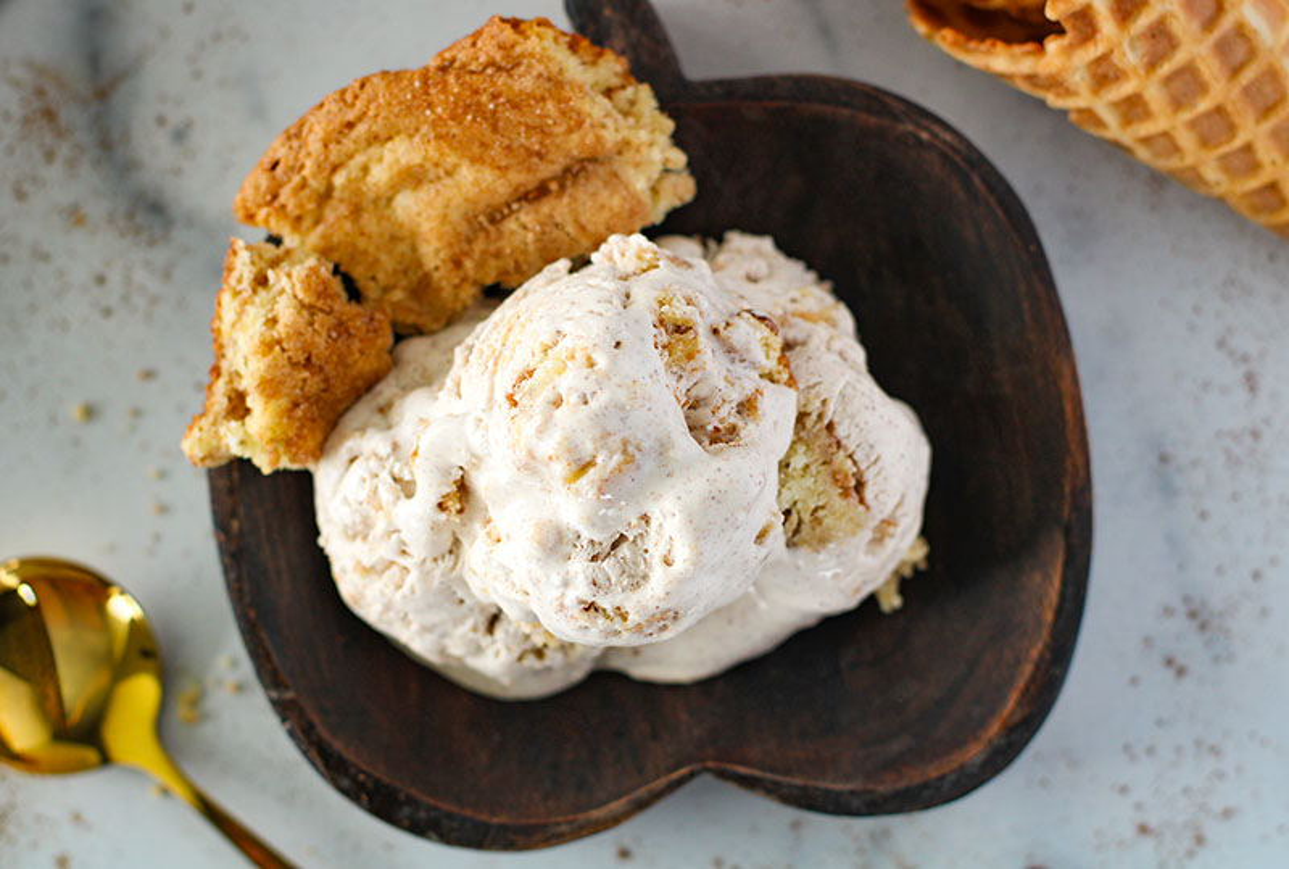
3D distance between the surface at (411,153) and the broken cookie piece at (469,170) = 10 mm
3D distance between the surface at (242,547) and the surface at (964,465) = 135 mm
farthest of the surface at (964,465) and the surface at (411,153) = the surface at (964,465)
